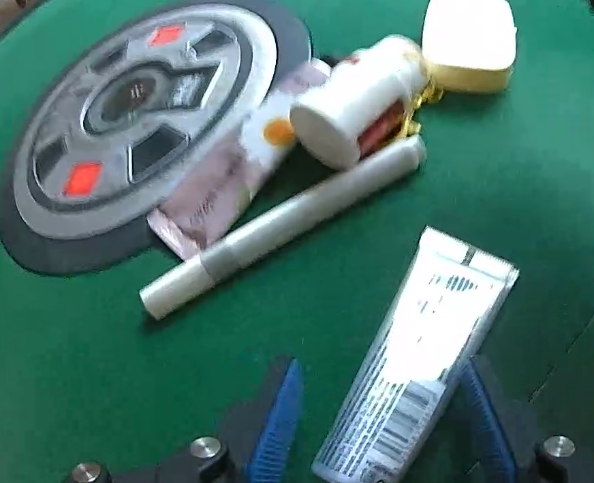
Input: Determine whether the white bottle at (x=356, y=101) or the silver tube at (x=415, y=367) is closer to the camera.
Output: The silver tube
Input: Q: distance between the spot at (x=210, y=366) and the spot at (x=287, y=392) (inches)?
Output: ~1.9 inches
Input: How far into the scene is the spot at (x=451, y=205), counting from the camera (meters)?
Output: ~0.155 meters
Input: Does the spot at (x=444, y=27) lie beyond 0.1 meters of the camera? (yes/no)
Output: Yes
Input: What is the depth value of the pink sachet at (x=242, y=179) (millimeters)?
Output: ~171 millimeters
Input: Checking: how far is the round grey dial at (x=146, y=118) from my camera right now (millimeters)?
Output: ~220 millimeters
